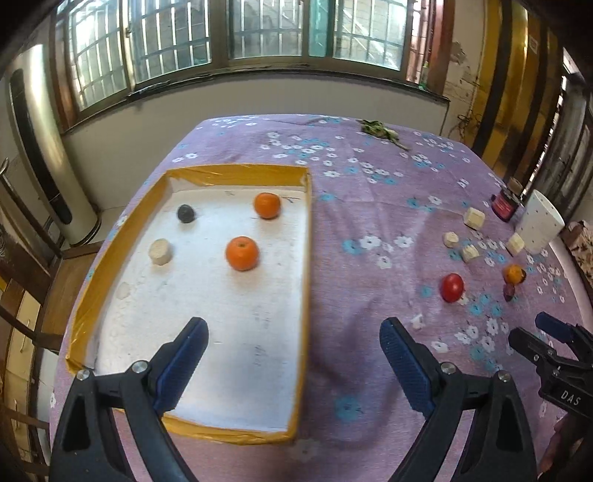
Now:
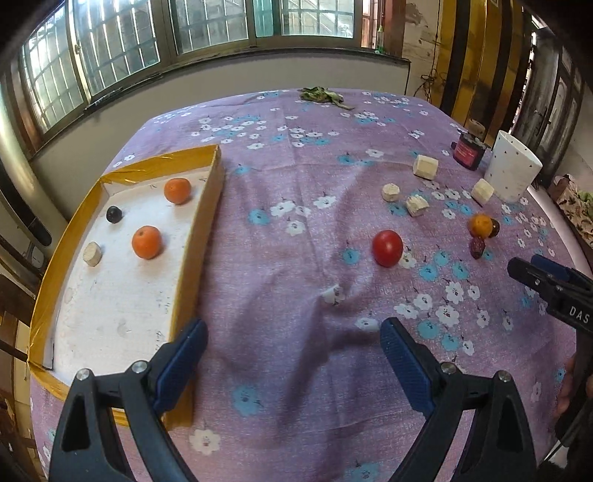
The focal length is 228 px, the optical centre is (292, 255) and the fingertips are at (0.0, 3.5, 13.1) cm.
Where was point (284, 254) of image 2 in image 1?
[376, 284]
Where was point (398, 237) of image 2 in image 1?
[461, 280]
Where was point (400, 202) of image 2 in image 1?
[456, 249]
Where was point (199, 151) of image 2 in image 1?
[287, 170]
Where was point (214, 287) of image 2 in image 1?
[317, 307]
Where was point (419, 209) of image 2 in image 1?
[473, 258]
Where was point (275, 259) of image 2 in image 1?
[369, 287]
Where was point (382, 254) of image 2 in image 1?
[449, 293]
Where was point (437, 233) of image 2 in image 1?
[482, 278]
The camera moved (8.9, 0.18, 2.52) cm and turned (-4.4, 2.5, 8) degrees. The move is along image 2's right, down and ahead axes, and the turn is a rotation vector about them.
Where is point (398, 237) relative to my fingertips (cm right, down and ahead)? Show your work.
In image 1: (461, 280)
Lens distortion: too large to triangulate
Depth ≈ 18.8 cm
Right of the camera ≈ 9.4 cm
Down from the camera ≈ -1.6 cm
Offset = (right, down, depth) - fingertips = (9.4, -1.6, 18.8) - (0.0, 3.5, 13.1) = (9.4, -5.1, 5.7) cm
Is that point where the fingertips would close? no
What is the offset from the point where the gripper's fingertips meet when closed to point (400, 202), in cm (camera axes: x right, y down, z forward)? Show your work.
In image 1: (456, 249)
Lens distortion: too large to triangulate
Depth ≈ 24.9 cm
Right of the camera ≈ 13.0 cm
Down from the camera ≈ -6.4 cm
Offset = (right, down, depth) - fingertips = (13.0, -6.4, 24.9) - (0.0, 3.5, 13.1) = (13.0, -9.9, 11.8) cm
Is that point where the fingertips would close? no
